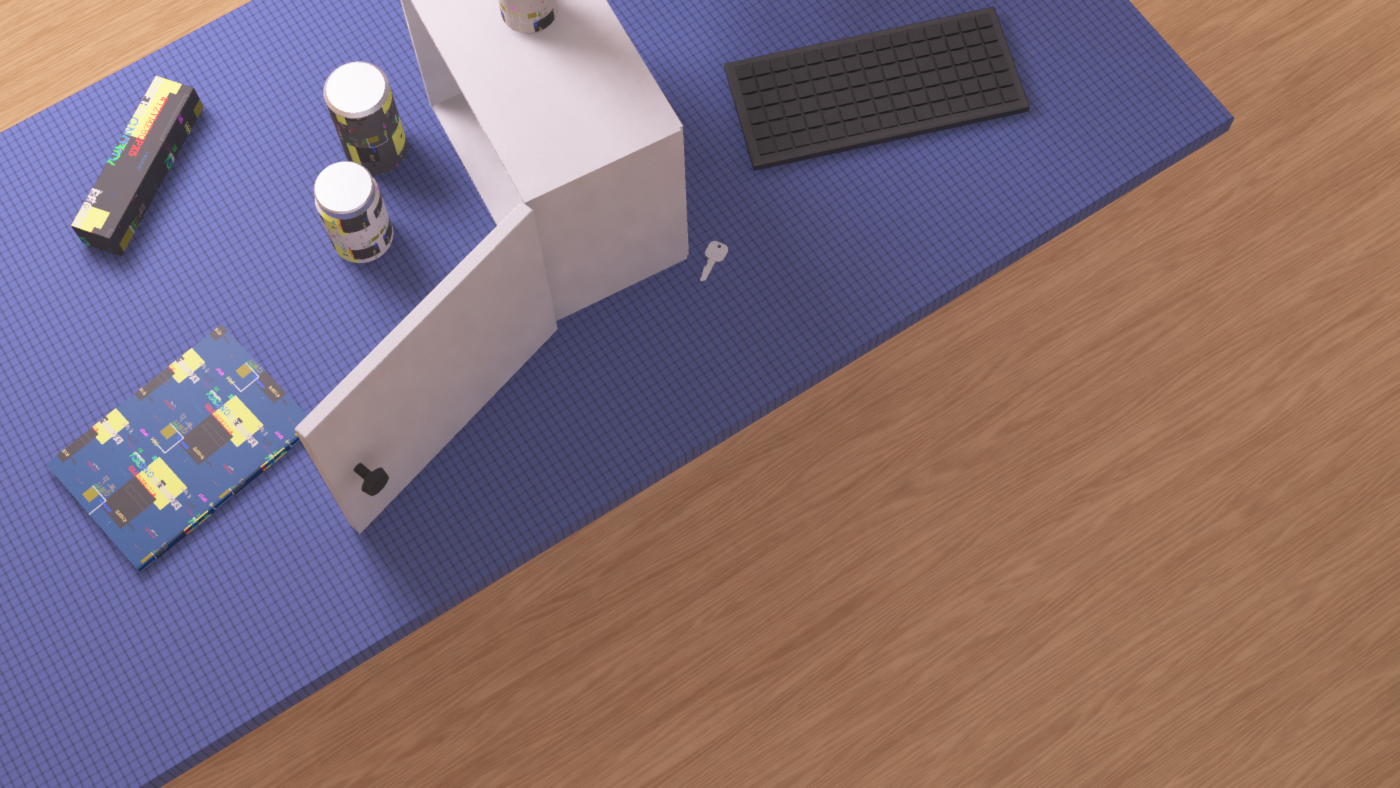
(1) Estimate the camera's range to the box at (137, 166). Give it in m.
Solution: 1.92
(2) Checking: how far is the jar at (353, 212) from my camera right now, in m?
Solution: 1.82
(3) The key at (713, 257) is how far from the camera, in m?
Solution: 1.91
